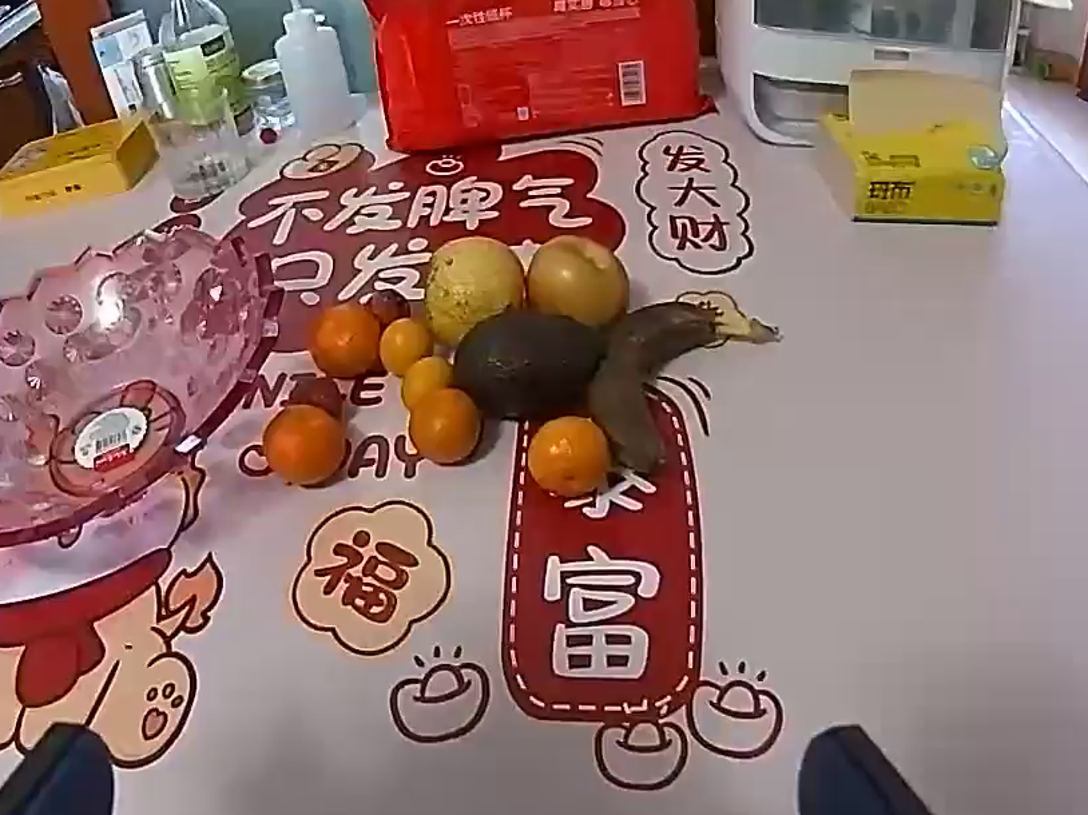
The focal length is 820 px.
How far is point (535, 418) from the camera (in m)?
0.467
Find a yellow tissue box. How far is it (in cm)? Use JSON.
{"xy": [938, 173], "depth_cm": 50.7}
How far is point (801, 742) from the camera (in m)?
0.324
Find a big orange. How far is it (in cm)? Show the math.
Location: (568, 456)
Opposite edges: (527, 456), (608, 456)
Apparent span = 608 − 527 = 81 px
True span ≈ 4.1 cm
Distance from the camera = focal length × true span / apparent span = 820 × 4.1 / 81 = 41.5 cm
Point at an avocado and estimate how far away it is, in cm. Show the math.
Location: (523, 365)
Opposite edges: (455, 352), (591, 377)
Apparent span = √((591 − 455)² + (377 − 352)²) = 138 px
True span ≈ 7.6 cm
Distance from the camera = focal length × true span / apparent span = 820 × 7.6 / 138 = 45.2 cm
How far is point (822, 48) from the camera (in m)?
0.540
